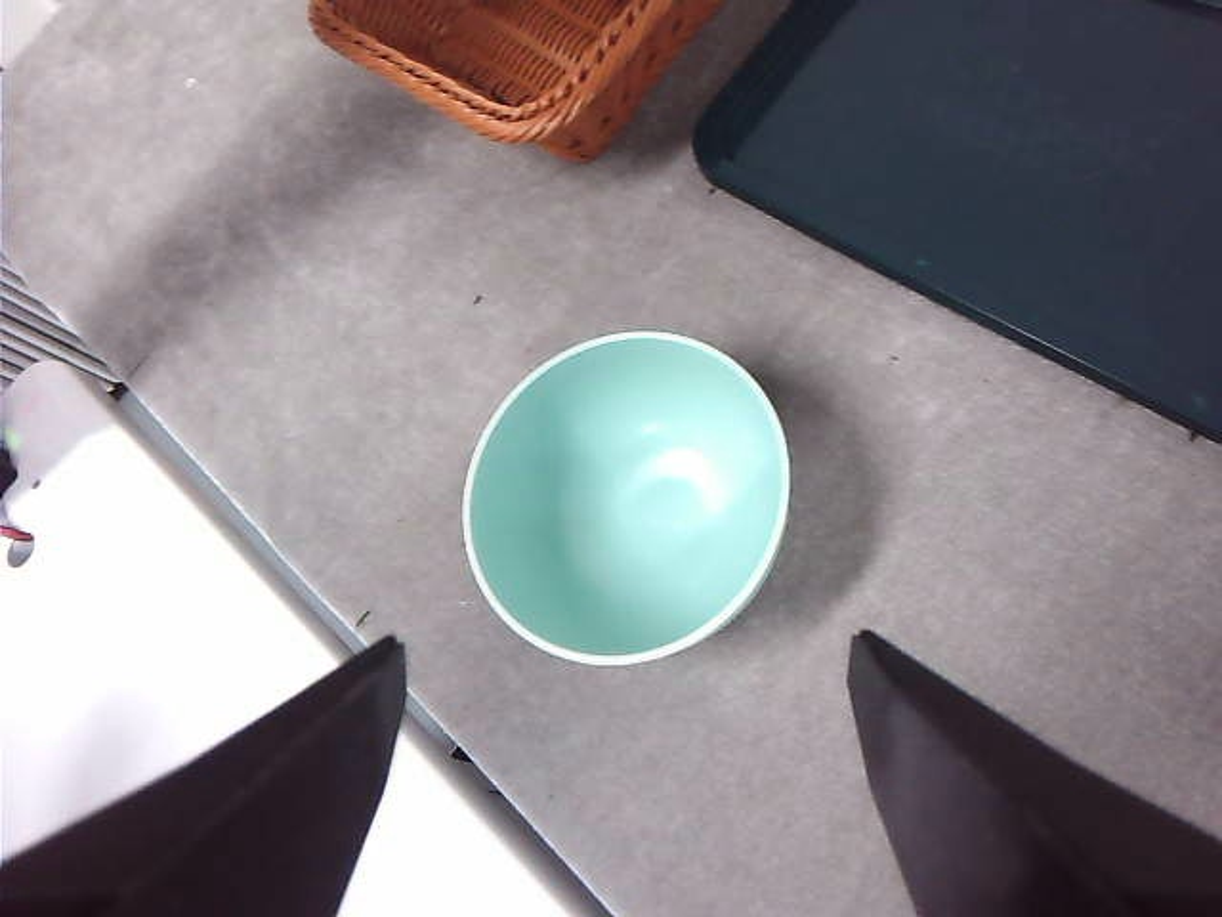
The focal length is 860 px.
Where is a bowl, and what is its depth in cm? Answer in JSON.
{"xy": [627, 497], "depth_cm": 35.0}
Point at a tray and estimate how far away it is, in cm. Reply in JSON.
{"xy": [995, 174], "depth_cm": 34.4}
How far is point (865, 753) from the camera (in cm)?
11.4
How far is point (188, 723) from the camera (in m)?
0.390
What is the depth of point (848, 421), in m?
0.336
